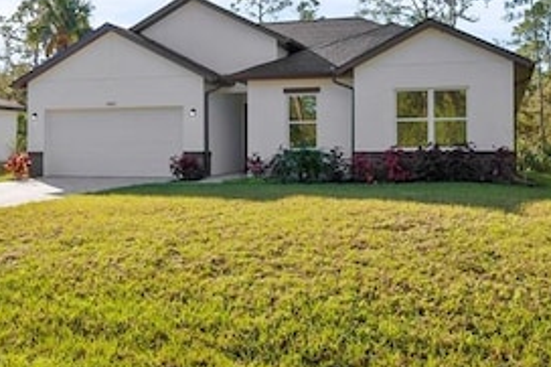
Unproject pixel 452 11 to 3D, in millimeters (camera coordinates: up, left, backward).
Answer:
(9658, -9870, -37468)

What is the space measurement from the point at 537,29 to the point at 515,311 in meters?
34.1

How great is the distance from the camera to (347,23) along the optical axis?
941 inches

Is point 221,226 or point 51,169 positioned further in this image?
point 51,169

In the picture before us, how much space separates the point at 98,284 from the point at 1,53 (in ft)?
168

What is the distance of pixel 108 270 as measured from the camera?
25.8ft

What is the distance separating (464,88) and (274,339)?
492 inches

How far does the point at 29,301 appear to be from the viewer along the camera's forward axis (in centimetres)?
725

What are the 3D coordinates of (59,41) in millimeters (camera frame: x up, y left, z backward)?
(6821, 10337, -31948)

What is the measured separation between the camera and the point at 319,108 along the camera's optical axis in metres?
19.0

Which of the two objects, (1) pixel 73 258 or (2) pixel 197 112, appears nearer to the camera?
(1) pixel 73 258

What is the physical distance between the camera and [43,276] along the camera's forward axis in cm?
780

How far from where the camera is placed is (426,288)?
23.3 ft

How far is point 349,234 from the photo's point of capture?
8974 mm

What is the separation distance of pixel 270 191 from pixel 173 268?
21.4 feet

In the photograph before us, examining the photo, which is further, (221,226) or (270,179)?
(270,179)

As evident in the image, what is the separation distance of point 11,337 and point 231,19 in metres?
16.4

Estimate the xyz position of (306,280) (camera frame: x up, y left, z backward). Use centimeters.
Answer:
(-102, -33, -739)

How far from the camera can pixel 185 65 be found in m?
19.7

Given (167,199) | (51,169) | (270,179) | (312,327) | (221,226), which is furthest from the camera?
(51,169)

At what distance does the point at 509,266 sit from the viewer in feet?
25.0

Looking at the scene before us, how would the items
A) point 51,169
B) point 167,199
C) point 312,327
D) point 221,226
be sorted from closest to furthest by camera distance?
point 312,327, point 221,226, point 167,199, point 51,169

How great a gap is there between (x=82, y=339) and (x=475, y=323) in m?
3.69
